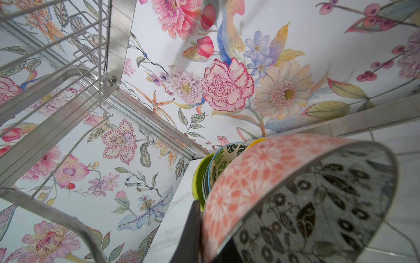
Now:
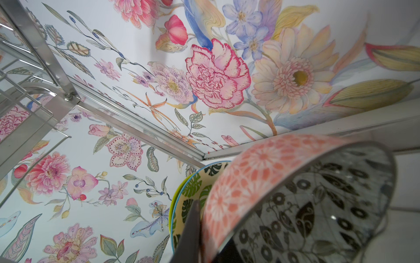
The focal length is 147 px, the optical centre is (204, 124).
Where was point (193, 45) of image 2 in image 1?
[215, 59]
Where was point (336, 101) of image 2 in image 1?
[309, 112]
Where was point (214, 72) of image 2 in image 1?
[226, 81]
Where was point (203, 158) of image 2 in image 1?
[193, 158]
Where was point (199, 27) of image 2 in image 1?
[225, 48]
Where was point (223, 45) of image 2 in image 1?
[239, 63]
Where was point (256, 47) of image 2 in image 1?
[263, 69]
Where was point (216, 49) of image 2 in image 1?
[233, 65]
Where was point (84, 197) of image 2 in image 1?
[73, 186]
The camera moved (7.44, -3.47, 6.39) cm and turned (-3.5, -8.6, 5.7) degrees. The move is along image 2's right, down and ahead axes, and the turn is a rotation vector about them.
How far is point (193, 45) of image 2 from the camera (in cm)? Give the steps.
In image 1: (215, 59)
Lens distortion: small, but non-square pixels can throw off triangulation
Depth ≈ 23.7 cm
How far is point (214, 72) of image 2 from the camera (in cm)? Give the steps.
In image 1: (226, 81)
Lens distortion: small
With the camera's turn undone = (226, 81) rotated by (3.5, 8.6, -5.7) degrees = (245, 66)
Parallax in x = 245 - 214 = 31 px
Pixels from centre = 245 - 204 = 41 px
Depth = (focal length * move right - pixels from centre * move ahead) / parallax = (147 * 7.44 - 41 * 6.39) / 31 = (1093.68 - 261.99) / 31 = 831.69 / 31 = 26.8 cm
